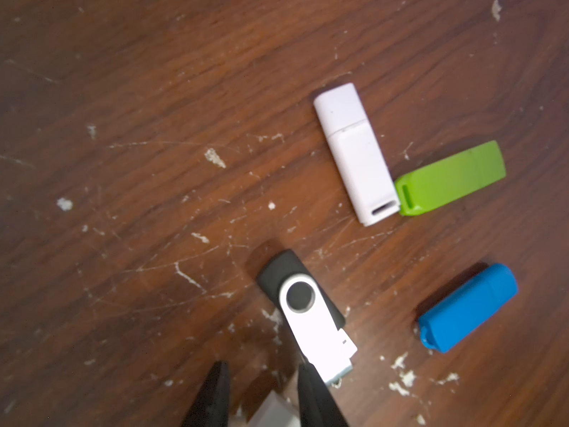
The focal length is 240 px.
Question: The blue flash drive near (458, 315) length, in cm?
Answer: approximately 6cm

Question: Measure the width of the white flash drive near (351, 140) from the image. [cm]
Answer: approximately 2cm

Question: Give the true size of the white flash drive near (351, 140) along its longest axis. [cm]
Answer: approximately 6cm

